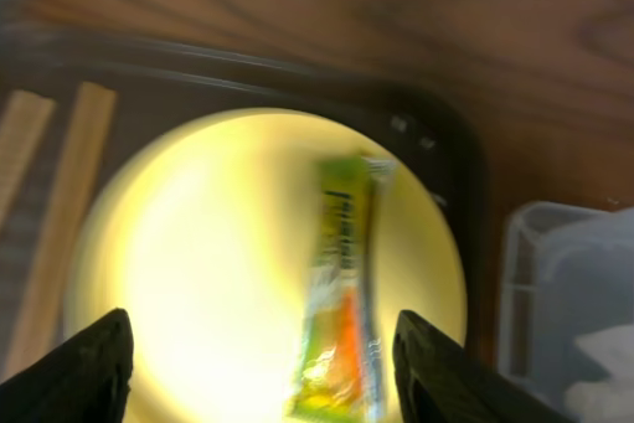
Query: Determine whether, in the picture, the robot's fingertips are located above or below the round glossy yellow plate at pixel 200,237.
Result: Below.
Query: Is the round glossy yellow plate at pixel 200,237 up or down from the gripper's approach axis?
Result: Down.
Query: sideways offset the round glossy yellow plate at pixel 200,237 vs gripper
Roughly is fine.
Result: Left by 32 mm.
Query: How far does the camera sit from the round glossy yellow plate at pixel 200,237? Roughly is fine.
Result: 218 mm.
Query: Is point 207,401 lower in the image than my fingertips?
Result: Yes.
